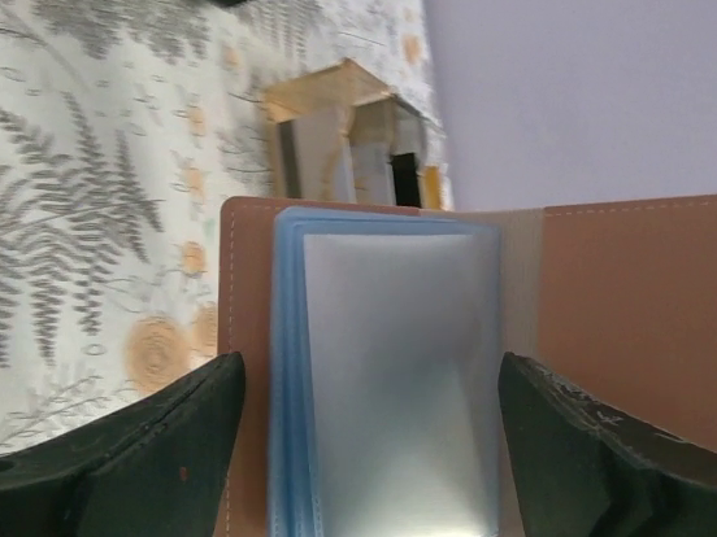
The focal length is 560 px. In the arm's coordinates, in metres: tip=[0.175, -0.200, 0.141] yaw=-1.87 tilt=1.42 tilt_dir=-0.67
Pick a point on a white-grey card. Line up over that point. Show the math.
White-grey card: at (400, 289)
Spot straight below the gripper: (26, 389)
Offset right in the picture ≈ -0.003 m
Offset up in the picture ≈ 0.019 m
Picture right, in the arm's axes = (cos(yaw), sin(yaw)) = (cos(-1.87), sin(-1.87)) = (-0.295, -0.956)
Picture up, in the arm's axes = (-sin(yaw), cos(yaw)) = (0.956, -0.295)
Move = offset right × picture right + offset up × picture up = -0.003 × (-0.295, -0.956) + 0.019 × (0.956, -0.295) = (0.019, -0.003) m
New position = tip + move = (0.175, -0.200) + (0.019, -0.003) = (0.194, -0.203) m
Length of the move = √(0.019² + (-0.003)²) = 0.019 m
Lined up already (within 0.02 m)? 0.019 < 0.02, so yes
